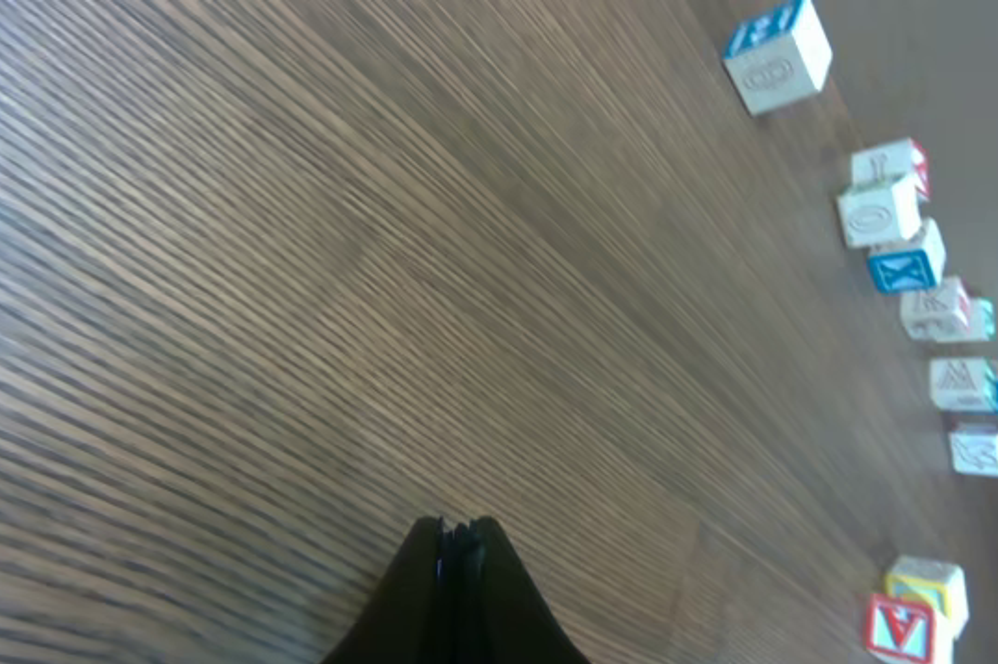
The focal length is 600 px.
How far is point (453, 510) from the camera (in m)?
0.15
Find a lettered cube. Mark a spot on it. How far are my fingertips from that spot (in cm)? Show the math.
Where the fingertips would meet: at (456, 548), depth ≈ 9.5 cm
Lettered cube: at (876, 204), depth ≈ 31.8 cm
Forward = object depth - fingertip depth = 31.8 - 9.5 = 22.3 cm
Right of the fingertips ≈ 22.2 cm
Down from the fingertips ≈ -10.4 cm
Total distance = sqrt(forward^2 + right^2 + down^2) = sqrt(22.3^2 + 22.2^2 + (-10.4)^2) = 33.1 cm
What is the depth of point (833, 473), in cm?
30.6
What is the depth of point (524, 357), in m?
0.17
